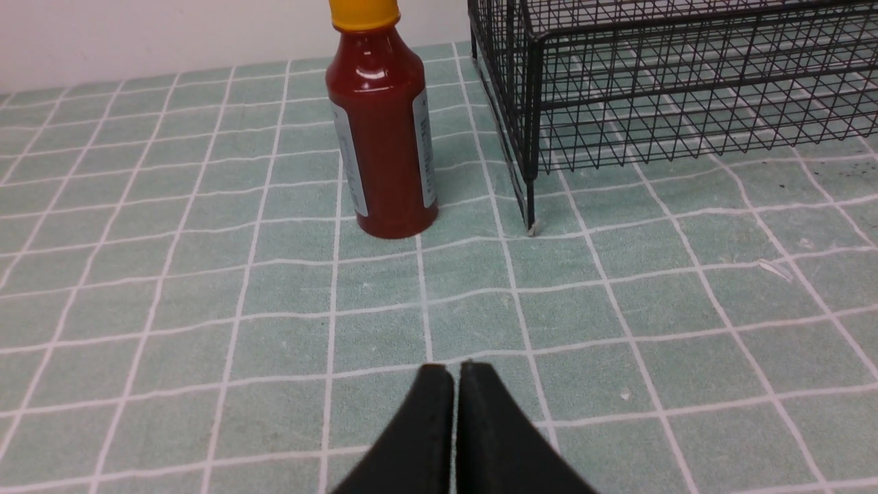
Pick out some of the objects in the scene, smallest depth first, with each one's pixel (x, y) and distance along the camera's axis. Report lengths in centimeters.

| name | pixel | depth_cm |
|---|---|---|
| red sauce bottle | [376, 85] | 30.2 |
| black wire mesh basket | [570, 84] | 48.1 |

